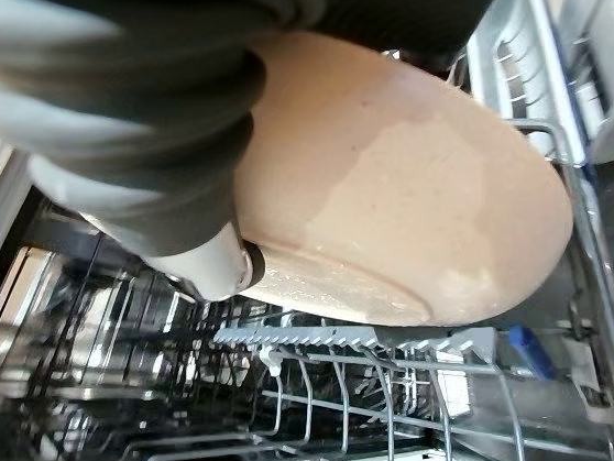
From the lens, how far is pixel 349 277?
114 millimetres

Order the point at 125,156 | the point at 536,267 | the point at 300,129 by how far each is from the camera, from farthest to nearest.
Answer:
the point at 536,267
the point at 300,129
the point at 125,156

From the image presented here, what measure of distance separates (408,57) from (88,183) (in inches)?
2.74

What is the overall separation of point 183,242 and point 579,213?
0.534ft

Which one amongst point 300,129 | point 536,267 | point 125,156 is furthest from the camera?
point 536,267

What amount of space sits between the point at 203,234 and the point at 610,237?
0.315m

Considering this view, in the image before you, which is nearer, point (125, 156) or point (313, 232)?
point (125, 156)

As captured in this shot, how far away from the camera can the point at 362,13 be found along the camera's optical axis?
71mm

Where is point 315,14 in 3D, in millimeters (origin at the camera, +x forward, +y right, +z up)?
(67, 2, 41)

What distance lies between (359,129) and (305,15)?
0.026 m

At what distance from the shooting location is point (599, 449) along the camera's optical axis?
20.7cm

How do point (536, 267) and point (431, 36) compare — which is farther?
point (536, 267)

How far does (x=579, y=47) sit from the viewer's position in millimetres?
258

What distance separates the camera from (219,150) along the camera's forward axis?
0.220 ft

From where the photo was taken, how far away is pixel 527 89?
0.267 metres

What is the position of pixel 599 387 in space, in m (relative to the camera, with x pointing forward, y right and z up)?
(0.164, 0.137, -0.074)

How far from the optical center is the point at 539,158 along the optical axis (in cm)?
9.1

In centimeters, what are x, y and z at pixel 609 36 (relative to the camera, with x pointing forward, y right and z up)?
(22.5, 19.2, 12.3)

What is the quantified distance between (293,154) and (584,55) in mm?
282

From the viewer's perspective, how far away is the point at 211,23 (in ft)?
0.159

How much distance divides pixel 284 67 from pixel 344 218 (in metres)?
0.040

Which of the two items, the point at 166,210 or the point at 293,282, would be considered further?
the point at 293,282

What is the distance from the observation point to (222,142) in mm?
67
